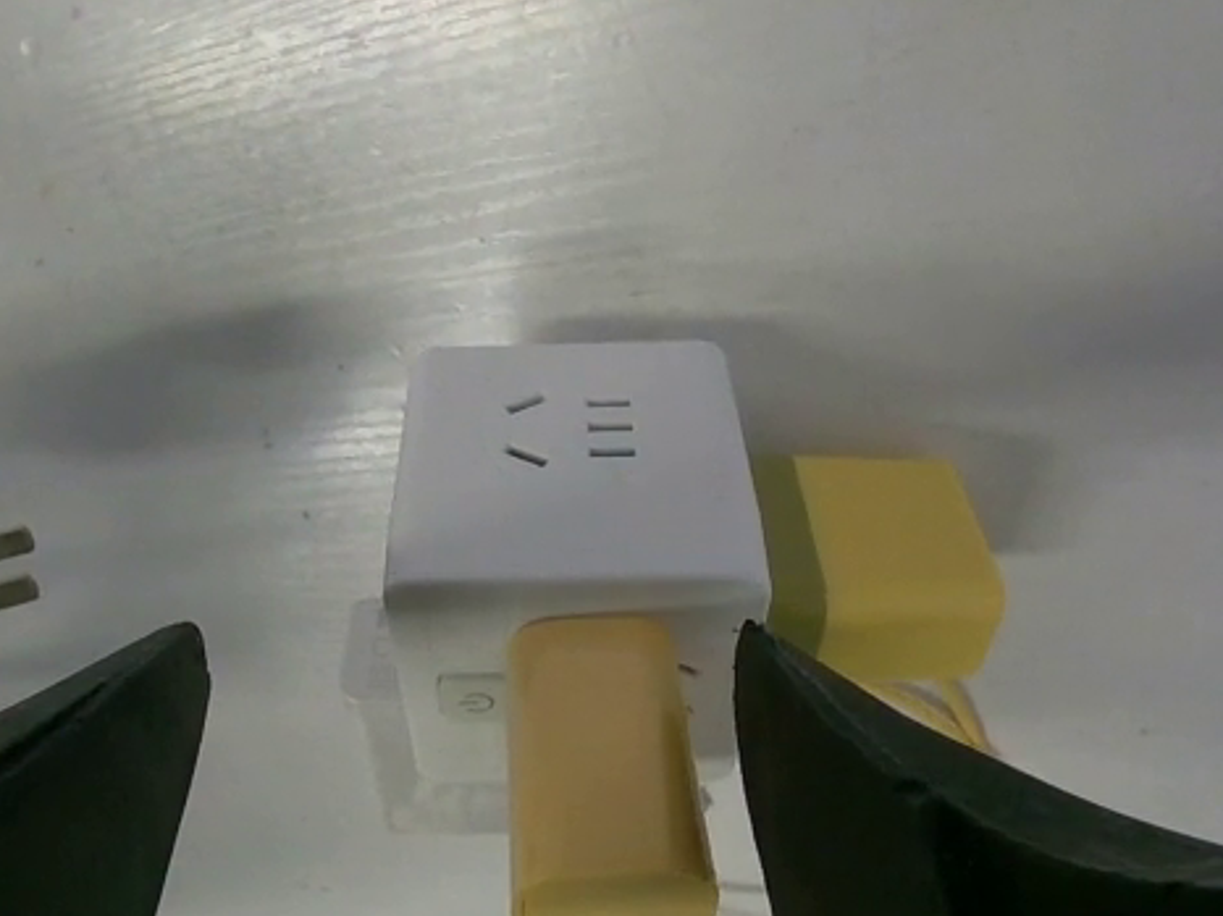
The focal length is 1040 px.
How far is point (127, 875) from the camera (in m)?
0.121
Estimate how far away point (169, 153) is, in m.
0.236
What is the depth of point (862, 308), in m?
0.204
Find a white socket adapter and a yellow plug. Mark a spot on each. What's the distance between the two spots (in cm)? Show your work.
White socket adapter: pixel (576, 481), depth ≈ 16.7 cm
Yellow plug: pixel (604, 807), depth ≈ 13.8 cm
Difference across the image ≈ 4.5 cm
Depth difference = 16.7 - 13.8 = 2.9 cm
Distance = sqrt(difference across the image^2 + depth difference^2) = sqrt(4.5^2 + 2.9^2) = 5.4 cm
